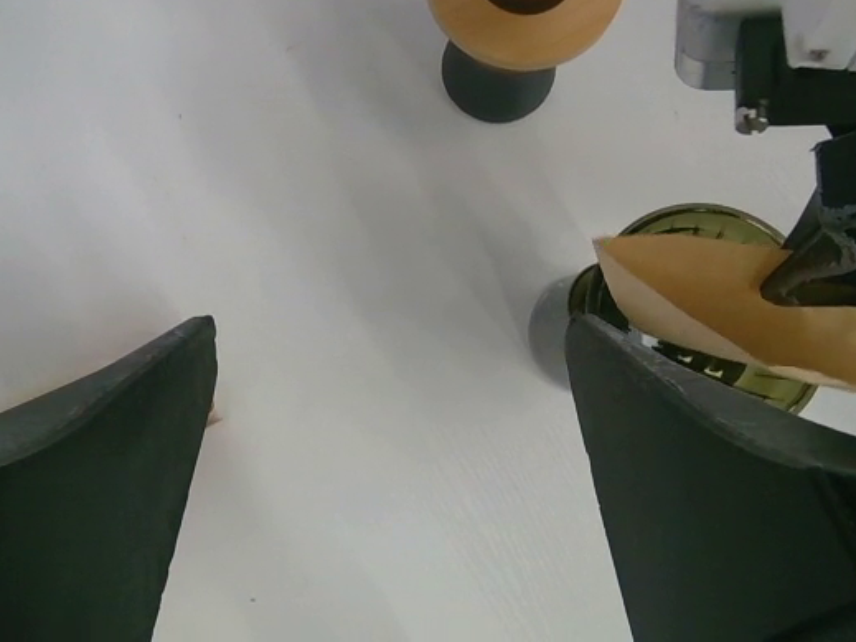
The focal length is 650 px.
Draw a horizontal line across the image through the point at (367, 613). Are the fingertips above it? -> Yes
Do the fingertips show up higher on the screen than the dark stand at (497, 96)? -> No
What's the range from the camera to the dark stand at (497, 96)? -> 0.484 meters
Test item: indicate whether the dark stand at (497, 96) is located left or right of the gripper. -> Right
